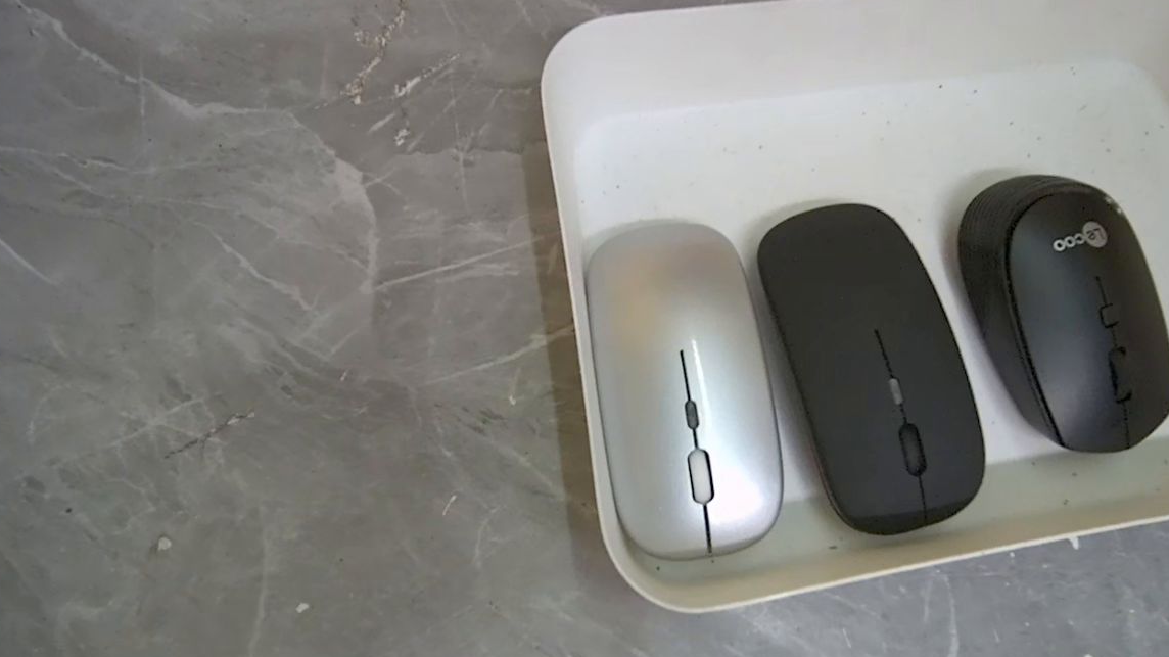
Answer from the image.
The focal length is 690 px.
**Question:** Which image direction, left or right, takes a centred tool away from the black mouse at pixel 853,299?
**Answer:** left

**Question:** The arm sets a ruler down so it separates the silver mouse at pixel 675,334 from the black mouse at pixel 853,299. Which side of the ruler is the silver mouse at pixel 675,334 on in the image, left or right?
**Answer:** left

